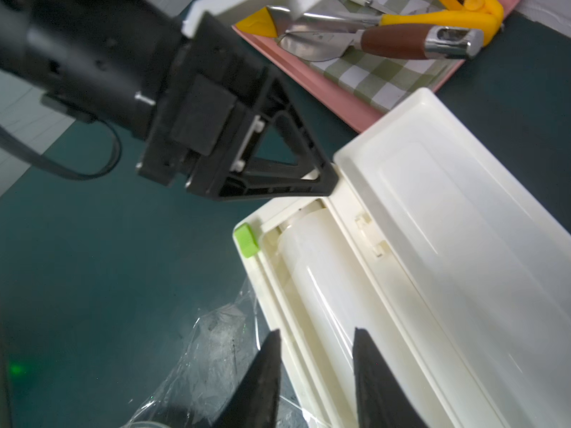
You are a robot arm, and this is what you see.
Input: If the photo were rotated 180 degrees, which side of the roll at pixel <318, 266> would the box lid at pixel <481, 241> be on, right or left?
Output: left
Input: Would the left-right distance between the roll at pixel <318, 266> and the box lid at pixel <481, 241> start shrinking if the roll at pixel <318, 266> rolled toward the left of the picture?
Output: no
